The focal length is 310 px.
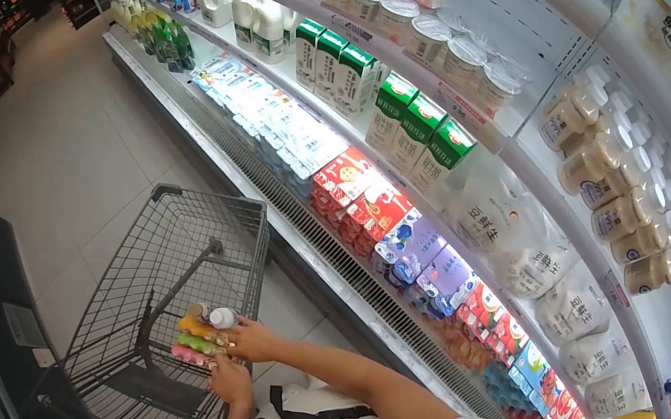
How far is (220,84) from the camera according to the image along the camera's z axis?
3.737 ft

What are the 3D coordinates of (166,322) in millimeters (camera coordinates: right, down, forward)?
(-587, 384, 902)

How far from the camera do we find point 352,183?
856 millimetres

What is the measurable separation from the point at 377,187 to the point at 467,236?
0.957 feet

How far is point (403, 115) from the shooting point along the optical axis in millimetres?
647

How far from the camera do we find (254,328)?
60.9 cm

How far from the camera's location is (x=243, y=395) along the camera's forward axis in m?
0.503

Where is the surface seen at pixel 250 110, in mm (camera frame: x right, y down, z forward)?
(-290, -354, 1020)

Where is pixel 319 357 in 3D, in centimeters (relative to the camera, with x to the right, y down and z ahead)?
(-2.4, 24.3, 46.9)

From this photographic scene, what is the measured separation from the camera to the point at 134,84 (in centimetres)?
163.8

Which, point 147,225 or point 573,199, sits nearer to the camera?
point 573,199

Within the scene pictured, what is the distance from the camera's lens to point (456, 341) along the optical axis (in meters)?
0.837

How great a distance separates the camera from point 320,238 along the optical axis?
1.069 meters

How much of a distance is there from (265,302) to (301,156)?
2.699ft

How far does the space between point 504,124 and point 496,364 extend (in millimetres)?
698

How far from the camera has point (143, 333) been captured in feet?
2.816

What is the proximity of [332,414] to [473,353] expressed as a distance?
639 mm

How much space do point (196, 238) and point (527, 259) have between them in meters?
1.028

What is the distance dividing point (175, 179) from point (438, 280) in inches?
57.82
